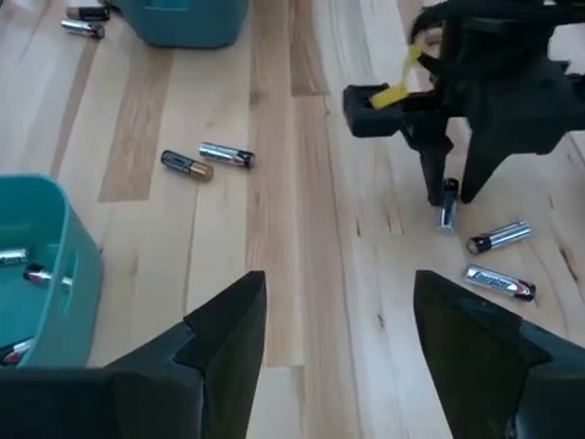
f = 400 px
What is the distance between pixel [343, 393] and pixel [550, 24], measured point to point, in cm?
25.3
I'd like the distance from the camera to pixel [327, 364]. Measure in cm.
27.4
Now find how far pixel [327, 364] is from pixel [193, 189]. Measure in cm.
18.8
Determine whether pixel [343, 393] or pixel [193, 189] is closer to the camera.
pixel [343, 393]
